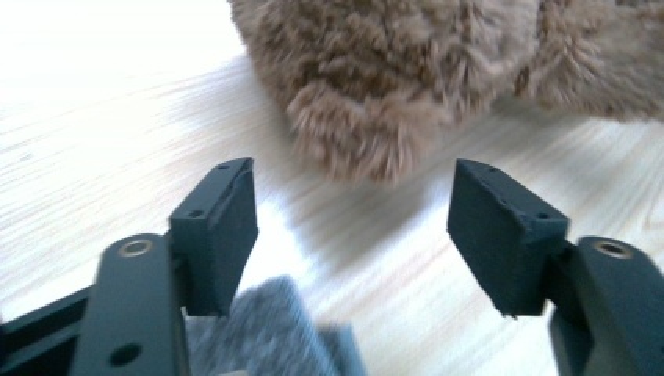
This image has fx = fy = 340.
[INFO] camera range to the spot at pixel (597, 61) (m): 0.18
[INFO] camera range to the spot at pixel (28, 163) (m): 0.16
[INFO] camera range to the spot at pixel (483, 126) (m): 0.21
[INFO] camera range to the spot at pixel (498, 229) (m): 0.08
